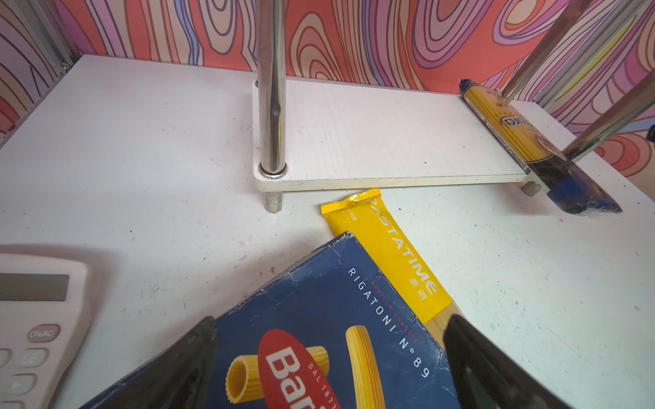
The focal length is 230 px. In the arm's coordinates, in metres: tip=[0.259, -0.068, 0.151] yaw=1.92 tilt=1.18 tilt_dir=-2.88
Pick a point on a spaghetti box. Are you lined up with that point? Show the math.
Spaghetti box: pixel (326, 343)
Going straight down, the gripper lands at: (305, 360)
Offset right in the image ≈ 0.014 m
Offset up in the image ≈ 0.010 m
Image right, in the arm's axes = (cos(yaw), sin(yaw)) = (cos(1.92), sin(1.92)) = (-0.342, 0.940)
Image up, in the arm's axes = (-sin(yaw), cos(yaw)) = (-0.940, -0.342)
Move = offset right · image right + offset up · image up = 0.014 · (-0.342, 0.940) + 0.010 · (-0.940, -0.342) = (-0.014, 0.010) m
Target = tip + move = (0.259, -0.068) + (-0.014, 0.010) = (0.245, -0.058) m
Length of the move = √((-0.014)² + 0.010²) = 0.017 m
Lined up (within 0.02 m)? 0.017 < 0.02, so yes
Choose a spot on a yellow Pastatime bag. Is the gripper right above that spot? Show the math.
Yellow Pastatime bag: pixel (360, 215)
Going straight down, the gripper lands at: (305, 360)
Offset right in the image ≈ 0.063 m
Offset up in the image ≈ 0.145 m
Image right, in the arm's axes = (cos(yaw), sin(yaw)) = (cos(1.92), sin(1.92)) = (-0.342, 0.940)
Image up, in the arm's axes = (-sin(yaw), cos(yaw)) = (-0.940, -0.342)
Move = offset right · image right + offset up · image up = 0.063 · (-0.342, 0.940) + 0.145 · (-0.940, -0.342) = (-0.158, 0.010) m
Target = tip + move = (0.259, -0.068) + (-0.158, 0.010) = (0.101, -0.058) m
Length of the move = √((-0.158)² + 0.010²) = 0.158 m
Lined up (within 0.02 m)? 0.158 ≥ 0.02, so no
